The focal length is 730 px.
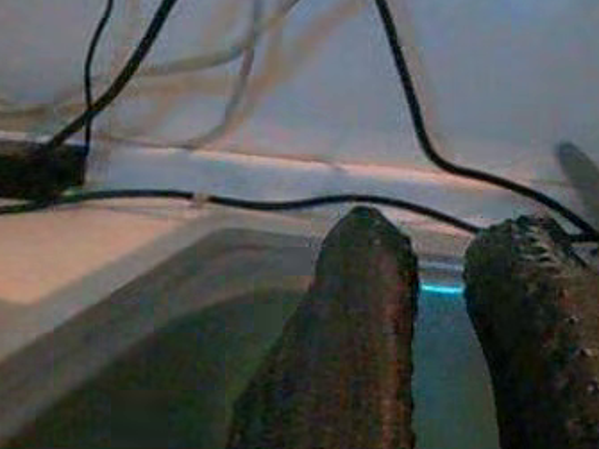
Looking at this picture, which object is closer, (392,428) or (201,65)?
(392,428)

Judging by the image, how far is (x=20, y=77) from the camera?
57.0 centimetres

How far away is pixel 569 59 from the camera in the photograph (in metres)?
0.424

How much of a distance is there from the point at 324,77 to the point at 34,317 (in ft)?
0.783

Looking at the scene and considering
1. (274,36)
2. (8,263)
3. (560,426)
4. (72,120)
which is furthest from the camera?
(72,120)

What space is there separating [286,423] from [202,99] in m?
0.480

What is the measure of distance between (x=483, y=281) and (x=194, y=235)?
39.1 centimetres

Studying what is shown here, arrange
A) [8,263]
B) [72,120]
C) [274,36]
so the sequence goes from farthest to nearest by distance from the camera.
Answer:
[72,120]
[274,36]
[8,263]

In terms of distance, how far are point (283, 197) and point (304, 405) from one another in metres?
0.454

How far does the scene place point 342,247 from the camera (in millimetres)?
94

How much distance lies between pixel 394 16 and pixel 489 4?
0.062 metres

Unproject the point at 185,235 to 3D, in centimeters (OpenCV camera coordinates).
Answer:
(-7.2, 0.6, 47.1)

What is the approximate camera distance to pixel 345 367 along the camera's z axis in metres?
0.069

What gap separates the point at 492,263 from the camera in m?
0.089

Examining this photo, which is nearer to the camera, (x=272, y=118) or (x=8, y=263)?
(x=8, y=263)

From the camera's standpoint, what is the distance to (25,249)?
0.452m

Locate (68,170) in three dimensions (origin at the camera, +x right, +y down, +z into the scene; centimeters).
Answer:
(-16.7, -4.0, 54.9)

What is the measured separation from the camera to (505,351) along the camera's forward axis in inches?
3.06

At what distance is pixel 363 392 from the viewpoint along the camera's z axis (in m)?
0.066

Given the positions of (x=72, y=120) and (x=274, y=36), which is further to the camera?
(x=72, y=120)

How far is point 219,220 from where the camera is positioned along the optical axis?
0.493m

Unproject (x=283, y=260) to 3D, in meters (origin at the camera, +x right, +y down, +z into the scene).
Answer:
(-0.009, 0.021, 0.433)

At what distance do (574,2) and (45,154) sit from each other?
385 millimetres
